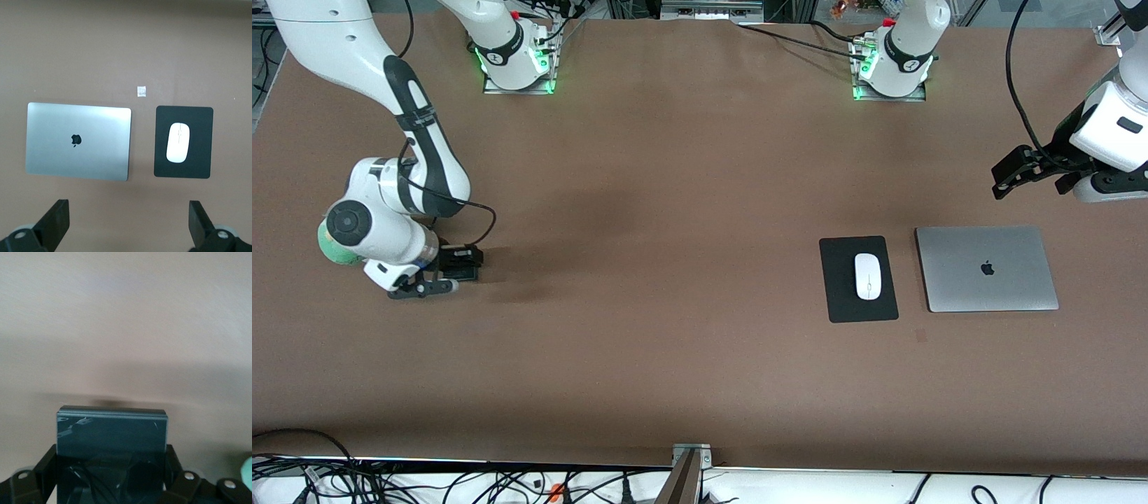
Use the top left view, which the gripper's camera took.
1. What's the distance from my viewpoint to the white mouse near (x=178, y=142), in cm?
I'd say 59 centimeters.
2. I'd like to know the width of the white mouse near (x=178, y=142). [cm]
Around 6 centimeters, I'd say.
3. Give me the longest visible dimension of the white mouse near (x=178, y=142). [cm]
It comes to about 12 centimeters.
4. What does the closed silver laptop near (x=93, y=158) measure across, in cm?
Close to 21 centimeters.
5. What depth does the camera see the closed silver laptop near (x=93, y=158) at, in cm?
Its depth is about 59 centimeters.
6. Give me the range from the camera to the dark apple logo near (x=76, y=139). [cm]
The dark apple logo near (x=76, y=139) sits about 59 centimeters away.
